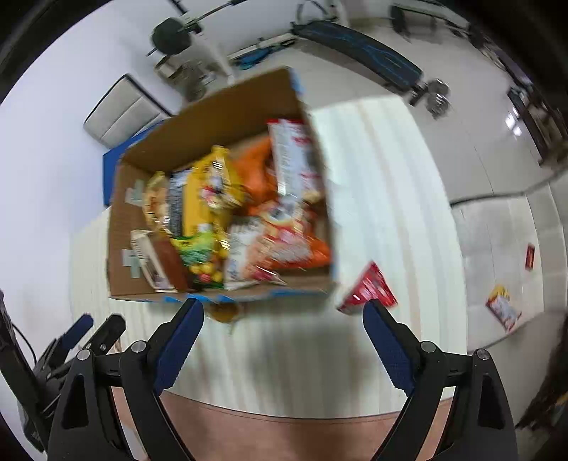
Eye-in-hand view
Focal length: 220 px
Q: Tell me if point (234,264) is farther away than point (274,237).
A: Yep.
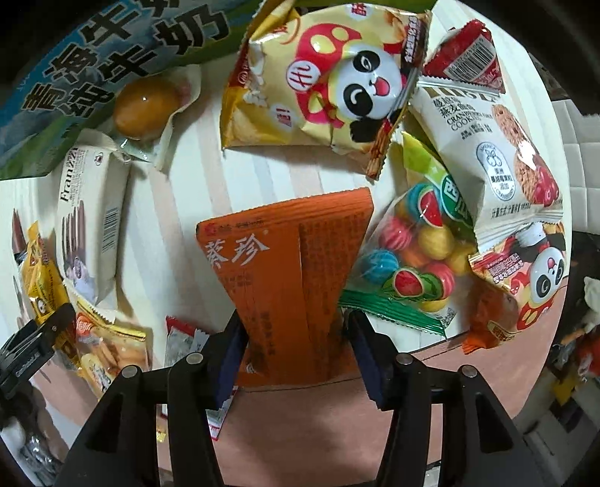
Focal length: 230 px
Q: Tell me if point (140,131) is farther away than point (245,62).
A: Yep.
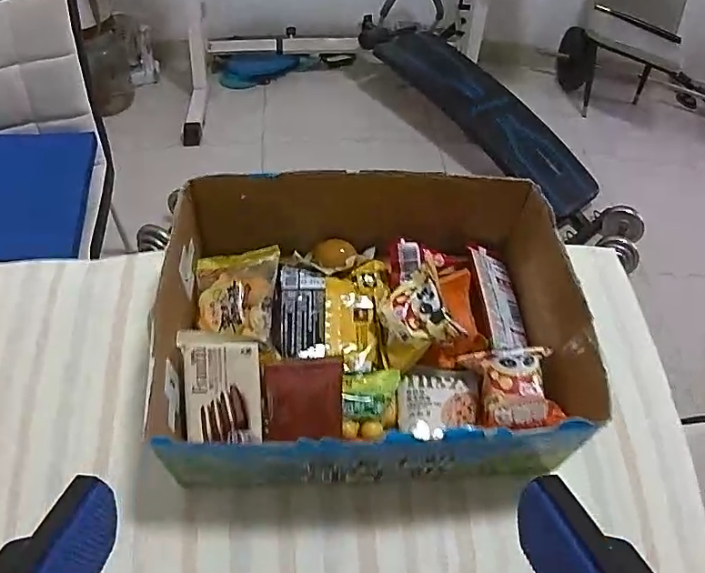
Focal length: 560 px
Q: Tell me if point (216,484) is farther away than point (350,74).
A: Nope.
